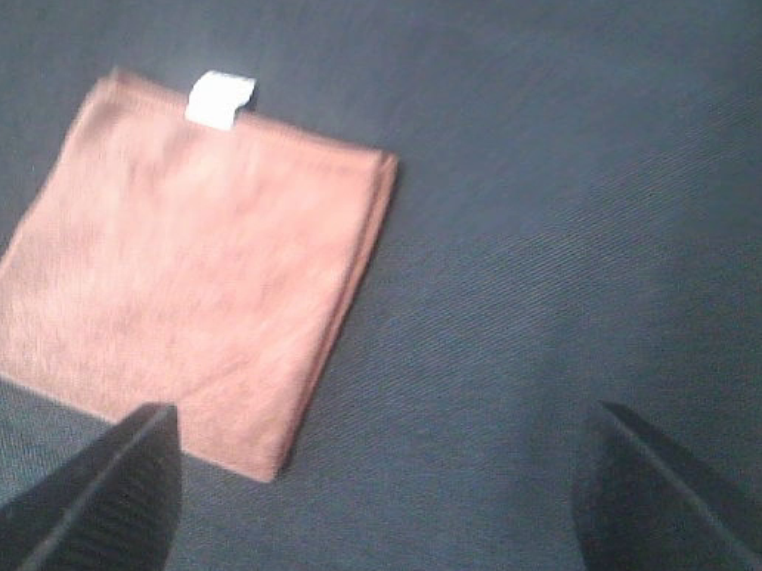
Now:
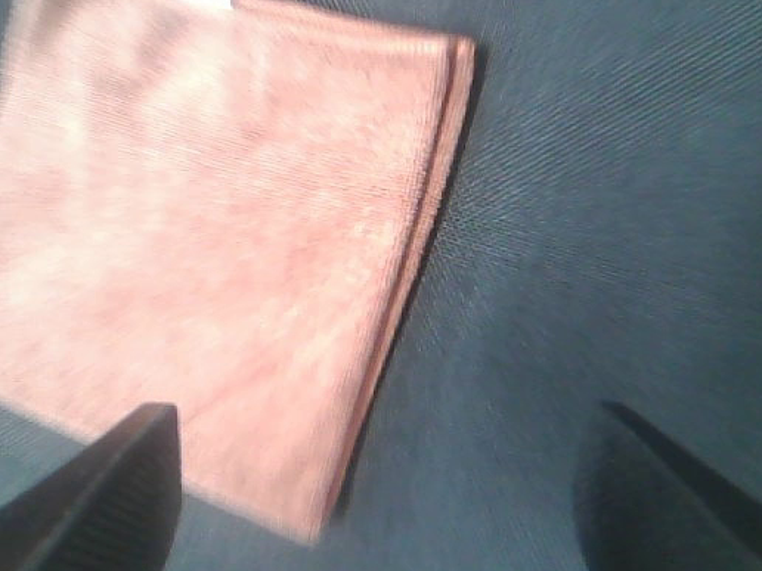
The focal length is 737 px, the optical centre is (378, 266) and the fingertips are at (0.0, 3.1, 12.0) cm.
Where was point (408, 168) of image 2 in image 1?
[348, 235]
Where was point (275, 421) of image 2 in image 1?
[246, 397]
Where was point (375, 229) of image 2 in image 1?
[324, 272]
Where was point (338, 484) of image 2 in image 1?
[290, 438]
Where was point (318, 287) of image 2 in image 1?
[283, 308]
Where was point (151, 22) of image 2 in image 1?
[175, 130]
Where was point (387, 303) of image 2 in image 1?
[331, 319]
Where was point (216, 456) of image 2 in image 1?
[201, 422]
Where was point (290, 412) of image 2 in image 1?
[257, 391]
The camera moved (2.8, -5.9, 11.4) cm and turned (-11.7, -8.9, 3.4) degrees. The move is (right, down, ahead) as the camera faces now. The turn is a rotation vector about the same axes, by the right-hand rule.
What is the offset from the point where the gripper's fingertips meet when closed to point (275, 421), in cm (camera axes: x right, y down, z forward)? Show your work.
Same point in image 1: (246, 397)
Lens distortion: small
Corrected for the turn = (246, 397) rotated by (11.7, 8.9, -3.4) degrees = (367, 248)
Disparity in y = 248 − 421 = -173 px
Pixels from centre = 248 − 266 = -18 px
Depth = (focal length × move down − pixels from centre × move ahead) / disparity = (737 × (-5.9) − (-18) × 11.4) / (-173) = (-4348.3 − (-205.2)) / (-173) = -4143.1 / (-173) = 23.9 cm
Right of the camera = (x − centre x) × depth / focal length = (275 − 378) × 23.9 / 737 = -3.3 cm
Down from the camera = (y − centre y) × depth / focal length = (421 − 266) × 23.9 / 737 = 5.0 cm
From the fingertips = (right, down, depth) − fingertips = (-3.3, 5.0, 23.9) − (0.0, 3.1, 12.0) = (-3.3, 1.9, 11.9) cm
Between the fingers? no
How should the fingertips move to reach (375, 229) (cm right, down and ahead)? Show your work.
Same point in image 1: (324, 272)
Lens distortion: small
Corrected for the turn = (324, 272) rotated by (11.7, 8.9, -3.4) degrees = (435, 119)
Disparity in y = 119 − 229 = -110 px
Pixels from centre = 119 − 266 = -147 px
Depth = (focal length × move down − pixels from centre × move ahead) / disparity = (737 × (-5.9) − (-147) × 11.4) / (-110) = (-4348.3 − (-1675.8)) / (-110) = -2672.5 / (-110) = 24.3 cm
Right of the camera = (x − centre x) × depth / focal length = (375 − 378) × 24.3 / 737 = -0.1 cm
Down from the camera = (y − centre y) × depth / focal length = (229 − 266) × 24.3 / 737 = -1.2 cm
From the fingertips = (right, down, depth) − fingertips = (-0.1, -1.2, 24.3) − (0.0, 3.1, 12.0) = (-0.1, -4.3, 12.3) cm
Between the fingers? no
